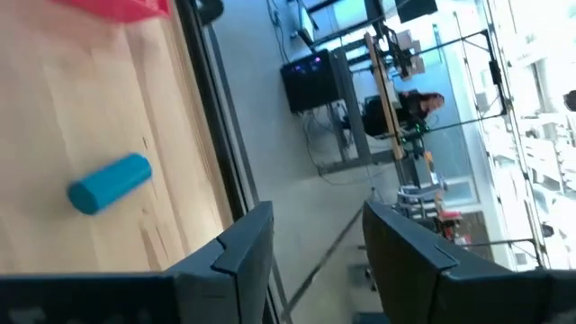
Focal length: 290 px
sideways and up-down fingertip shift to the red tray at pixel column 137, row 13	17.0 centimetres to the left, 9.3 centimetres up
fingertip plane to the red tray at pixel column 137, row 13	23.0 centimetres
